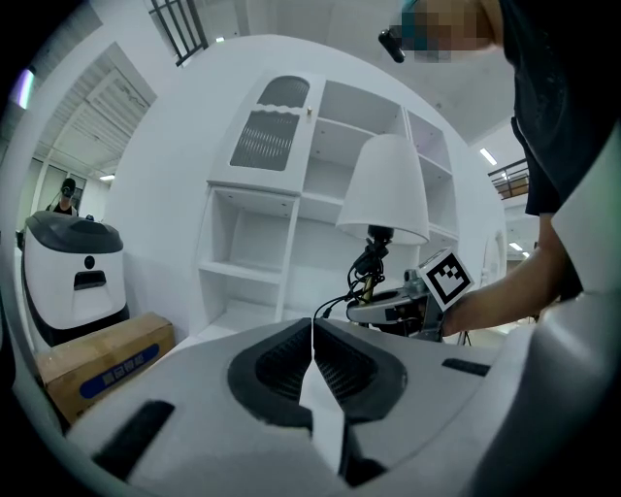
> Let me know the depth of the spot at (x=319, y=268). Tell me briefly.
Close to 65.8 cm.
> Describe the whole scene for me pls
The camera looks over a grey and black gripper towards a lamp with a white shade, with mostly empty white shelves behind it. A person in a dark top is on the right, their arm near a device carrying a black and white square marker. On the left are a white and dark grey machine and a cardboard box with a blue label.
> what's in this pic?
A fisheye view over a grey gripper, with a white-shaded lamp, white shelving and a person in a dark shirt reaching in from the right.
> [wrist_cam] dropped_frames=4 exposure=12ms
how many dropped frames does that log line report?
It reports 4 dropped frames.
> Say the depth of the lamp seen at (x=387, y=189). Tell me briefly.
Roughly 16.4 cm from the viewpoint.
